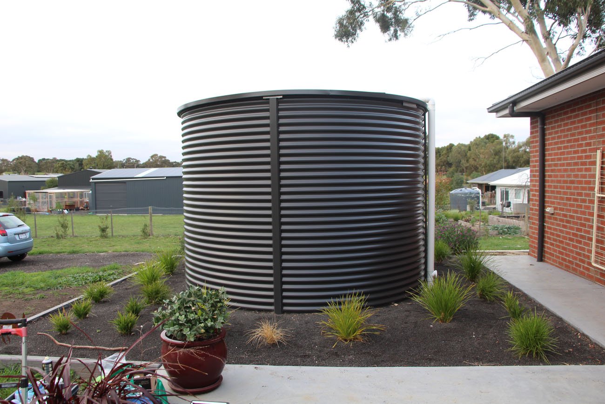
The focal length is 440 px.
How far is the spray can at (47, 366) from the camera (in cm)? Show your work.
Edges: (47, 356), (47, 374)
Real size ≈ 13.0 cm
Size in the image = 374 − 356 = 18 px
Distance from the camera = focal length × real size / size in the image = 440 × 13.0 / 18 = 317.8 cm
